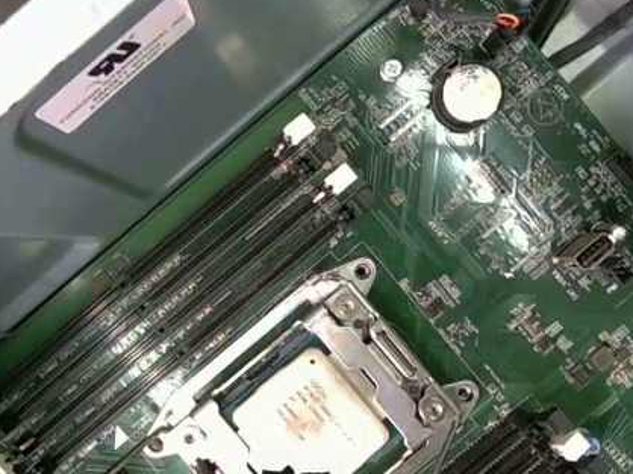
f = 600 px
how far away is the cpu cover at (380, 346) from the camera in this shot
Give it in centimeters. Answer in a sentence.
The cpu cover at (380, 346) is at a depth of 20.3 cm.
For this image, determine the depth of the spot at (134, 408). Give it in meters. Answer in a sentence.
Looking through the camera, the spot at (134, 408) is about 0.201 m away.
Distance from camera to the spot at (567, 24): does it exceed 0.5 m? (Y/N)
N
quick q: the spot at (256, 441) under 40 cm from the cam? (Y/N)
Y
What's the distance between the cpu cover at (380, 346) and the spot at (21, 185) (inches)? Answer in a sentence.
distance from the cpu cover at (380, 346) to the spot at (21, 185) is roughly 5.2 in
